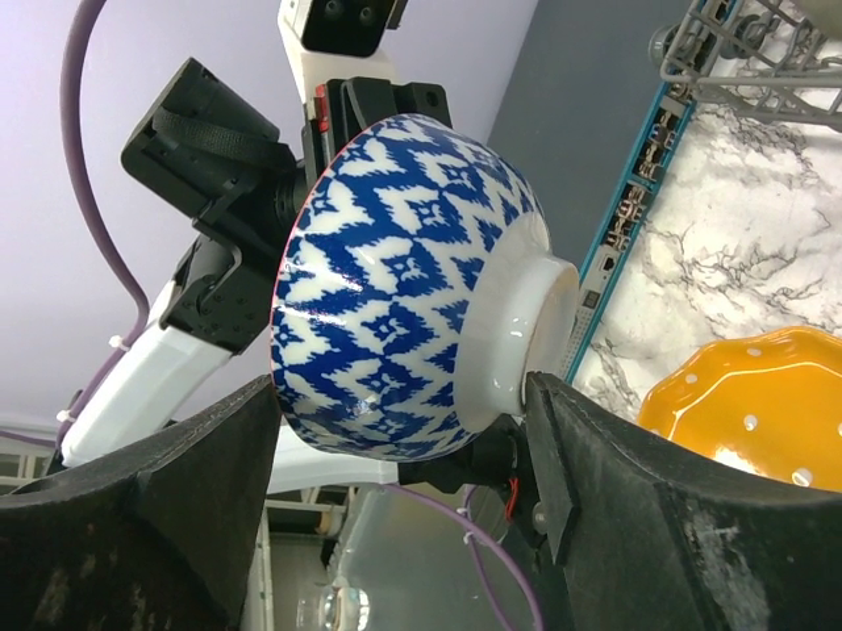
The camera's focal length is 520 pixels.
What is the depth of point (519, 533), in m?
0.526
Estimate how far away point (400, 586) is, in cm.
73.7
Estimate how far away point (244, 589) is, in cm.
11.6
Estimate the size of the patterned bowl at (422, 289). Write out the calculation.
Physical size ≈ 9.5 cm
Edge pixels: (385, 459), (465, 139)
Size in the image = √((465 − 385)² + (459 − 139)²) = 330 px
